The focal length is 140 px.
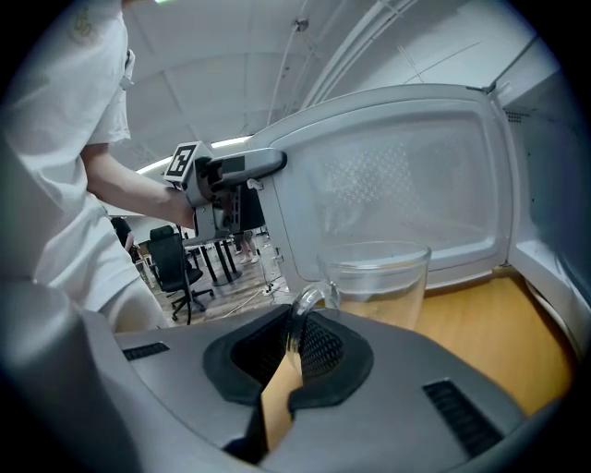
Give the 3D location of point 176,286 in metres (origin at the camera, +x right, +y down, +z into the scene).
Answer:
(-1.237, 0.576, 1.173)

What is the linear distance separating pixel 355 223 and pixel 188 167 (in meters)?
0.228

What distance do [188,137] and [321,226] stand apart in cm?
388.4

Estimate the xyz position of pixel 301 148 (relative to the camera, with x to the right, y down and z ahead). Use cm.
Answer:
(0.9, -9.8, 14.7)

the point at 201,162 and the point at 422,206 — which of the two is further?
the point at 201,162

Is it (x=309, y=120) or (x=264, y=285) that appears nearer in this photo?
(x=309, y=120)

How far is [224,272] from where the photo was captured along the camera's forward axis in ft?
6.381

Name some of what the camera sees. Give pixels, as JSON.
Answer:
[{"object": "clear glass cup", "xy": [373, 282]}]

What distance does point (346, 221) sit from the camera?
0.522 feet

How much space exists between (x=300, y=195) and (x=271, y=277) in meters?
1.739

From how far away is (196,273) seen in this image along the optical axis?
1347mm

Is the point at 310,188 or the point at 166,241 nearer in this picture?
the point at 310,188

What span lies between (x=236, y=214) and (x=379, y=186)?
198 millimetres

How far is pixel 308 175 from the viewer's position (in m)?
0.156

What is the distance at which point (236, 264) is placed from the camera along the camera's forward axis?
251.8 cm

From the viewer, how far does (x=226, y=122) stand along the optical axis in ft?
8.047

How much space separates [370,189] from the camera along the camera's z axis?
13.9 centimetres

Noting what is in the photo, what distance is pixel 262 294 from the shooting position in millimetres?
1450
